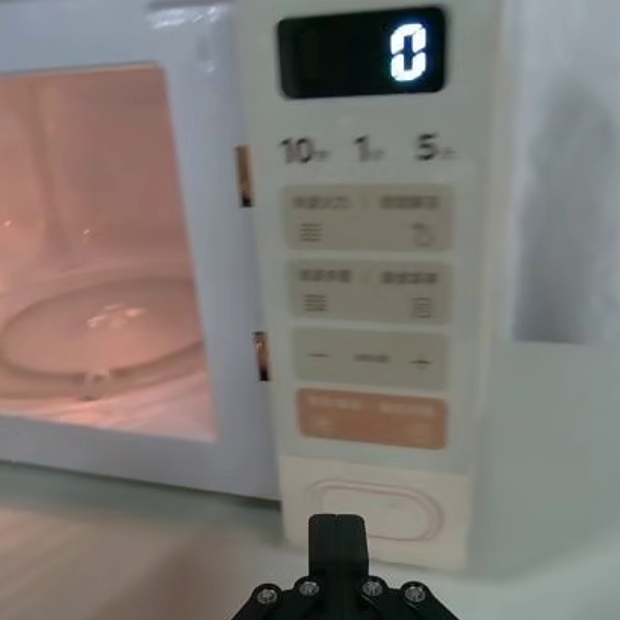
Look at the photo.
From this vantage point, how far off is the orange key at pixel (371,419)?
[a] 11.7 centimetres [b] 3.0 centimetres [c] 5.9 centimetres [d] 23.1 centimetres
d
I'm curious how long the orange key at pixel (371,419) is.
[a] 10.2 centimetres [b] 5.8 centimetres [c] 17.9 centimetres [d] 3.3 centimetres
b
